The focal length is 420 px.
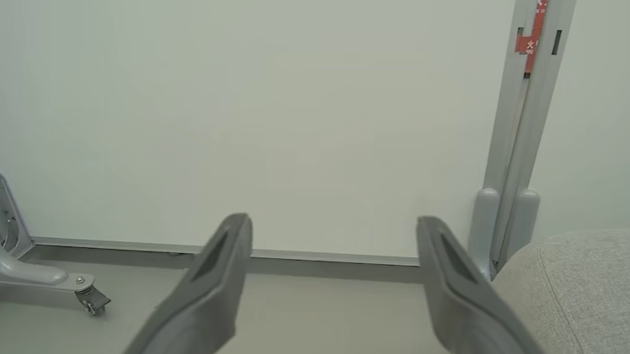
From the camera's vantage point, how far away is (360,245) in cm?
80.7

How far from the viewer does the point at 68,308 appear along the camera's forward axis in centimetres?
81.7

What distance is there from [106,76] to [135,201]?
0.818ft

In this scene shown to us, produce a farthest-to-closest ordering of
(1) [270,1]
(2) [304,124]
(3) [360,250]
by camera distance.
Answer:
(3) [360,250] → (2) [304,124] → (1) [270,1]

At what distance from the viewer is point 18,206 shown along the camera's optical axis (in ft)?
2.877

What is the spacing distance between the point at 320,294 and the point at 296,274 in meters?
0.084

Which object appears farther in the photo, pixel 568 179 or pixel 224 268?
pixel 568 179

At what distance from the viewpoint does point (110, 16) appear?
680 mm

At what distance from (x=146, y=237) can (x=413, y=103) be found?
600 millimetres

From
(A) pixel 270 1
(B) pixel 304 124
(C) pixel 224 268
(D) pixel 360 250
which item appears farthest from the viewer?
(D) pixel 360 250

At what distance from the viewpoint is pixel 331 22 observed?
64.2 cm

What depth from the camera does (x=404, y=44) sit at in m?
0.642

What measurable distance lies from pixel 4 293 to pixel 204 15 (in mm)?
726

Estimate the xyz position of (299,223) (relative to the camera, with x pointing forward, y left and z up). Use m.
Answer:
(0.802, 0.029, -0.092)

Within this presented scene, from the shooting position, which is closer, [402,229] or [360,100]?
[360,100]

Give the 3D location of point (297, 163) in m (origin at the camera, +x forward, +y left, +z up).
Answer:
(0.748, 0.030, 0.023)

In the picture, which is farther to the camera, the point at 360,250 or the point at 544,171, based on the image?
the point at 360,250

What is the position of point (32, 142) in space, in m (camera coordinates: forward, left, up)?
(0.803, 0.550, 0.067)

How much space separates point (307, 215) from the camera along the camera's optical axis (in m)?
0.793

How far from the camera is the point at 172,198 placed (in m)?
0.816

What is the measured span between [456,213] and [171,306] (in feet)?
2.395

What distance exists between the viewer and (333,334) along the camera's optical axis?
733 mm

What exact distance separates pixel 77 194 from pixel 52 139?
12.1 centimetres
